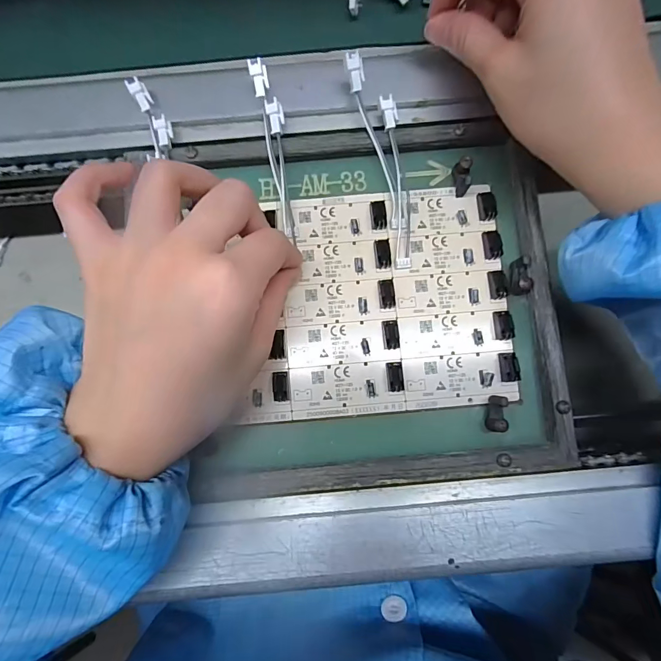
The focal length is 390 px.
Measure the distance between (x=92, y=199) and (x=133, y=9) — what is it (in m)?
0.178

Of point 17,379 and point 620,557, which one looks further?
point 620,557

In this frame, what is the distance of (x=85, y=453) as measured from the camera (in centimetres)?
15.0

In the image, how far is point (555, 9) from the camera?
6.45 inches

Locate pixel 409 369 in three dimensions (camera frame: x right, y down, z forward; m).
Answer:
(0.046, 0.022, 0.226)

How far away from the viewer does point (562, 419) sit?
0.213 meters

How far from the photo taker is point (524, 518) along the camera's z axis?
0.206 metres

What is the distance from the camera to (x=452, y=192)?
239 mm

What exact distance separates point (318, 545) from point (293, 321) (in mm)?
122

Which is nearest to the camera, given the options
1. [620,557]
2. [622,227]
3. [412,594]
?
[622,227]

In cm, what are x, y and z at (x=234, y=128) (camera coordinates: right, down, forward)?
(-5.8, -12.4, 24.1)

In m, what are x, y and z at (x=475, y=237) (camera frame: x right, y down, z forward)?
(0.087, -0.056, 0.236)

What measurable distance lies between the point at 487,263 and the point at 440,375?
72 millimetres

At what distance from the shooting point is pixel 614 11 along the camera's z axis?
0.533 feet

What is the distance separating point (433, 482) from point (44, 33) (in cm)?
37.3

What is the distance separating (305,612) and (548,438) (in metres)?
0.244

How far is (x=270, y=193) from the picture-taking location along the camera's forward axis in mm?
241

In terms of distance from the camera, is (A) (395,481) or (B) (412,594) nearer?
(A) (395,481)

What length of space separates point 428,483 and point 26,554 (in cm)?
18.2

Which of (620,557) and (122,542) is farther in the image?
(620,557)

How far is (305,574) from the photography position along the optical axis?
20.3cm

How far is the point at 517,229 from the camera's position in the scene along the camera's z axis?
0.766ft

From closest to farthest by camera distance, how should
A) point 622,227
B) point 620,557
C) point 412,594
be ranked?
1. point 622,227
2. point 620,557
3. point 412,594
